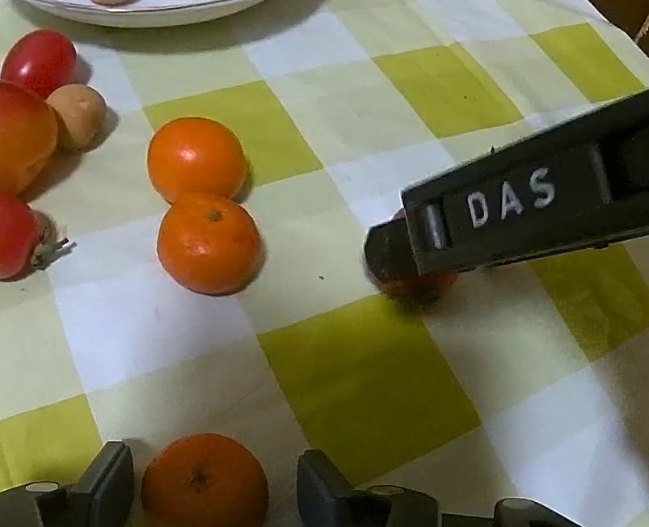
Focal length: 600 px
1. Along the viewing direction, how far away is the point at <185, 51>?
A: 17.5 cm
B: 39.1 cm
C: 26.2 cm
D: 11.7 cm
C
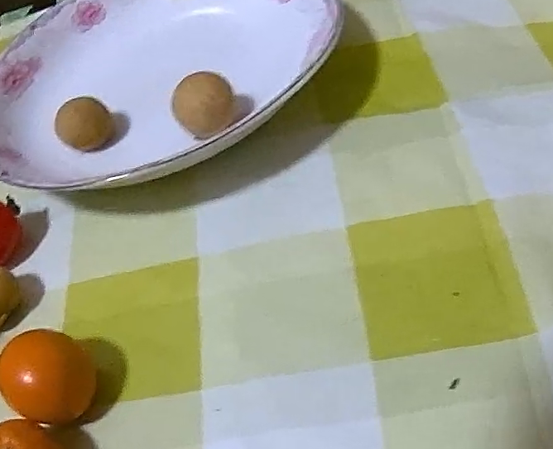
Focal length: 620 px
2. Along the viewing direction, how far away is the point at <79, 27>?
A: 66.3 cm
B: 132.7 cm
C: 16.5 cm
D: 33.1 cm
D
